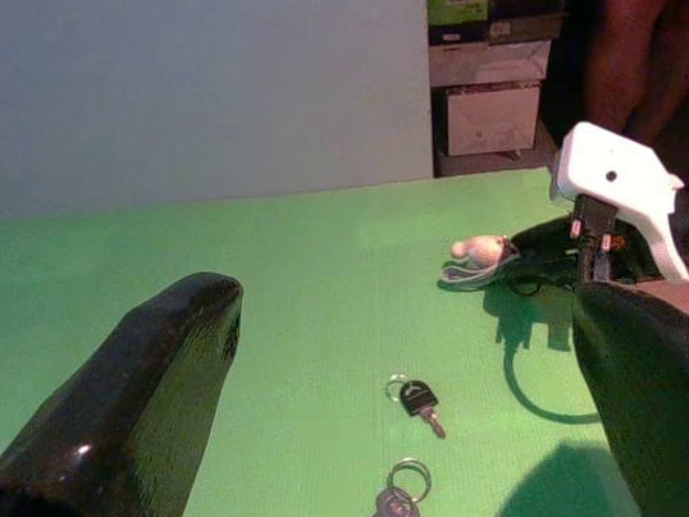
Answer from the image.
please estimate depth for the spot at pixel <1, 17>
Answer in cm. Format: JSON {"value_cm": 42.1}
camera to the spot at pixel <291, 72> distance pls
Answer in cm. Format: JSON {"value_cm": 44.7}
Depth to the spot at pixel <486, 271>, please. Answer in cm. Format: JSON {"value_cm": 37.7}
